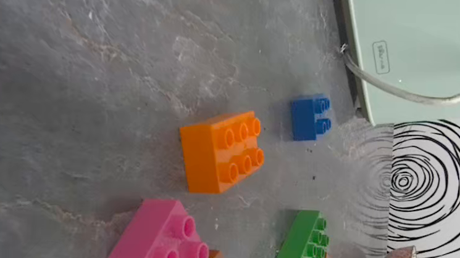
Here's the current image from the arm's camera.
Query: Pulled directly away from the camera, would the orange brick seen at (221, 154) lead the way ahead of the blue brick seen at (312, 125)?
Result: No
Query: From the camera's view, to catch the orange brick seen at (221, 154) before it topples sideways into the blue brick seen at (312, 125), put the support on its left or right side?
Result: Right
Query: A mislabeled point sits on the orange brick seen at (221, 154) although it was supposed to mark the blue brick seen at (312, 125). Is the mistake an offset to the left or right?
Result: Left
Query: Towing the orange brick seen at (221, 154) and the blue brick seen at (312, 125) away from the lens together, is the blue brick seen at (312, 125) the trailing one?
Result: No
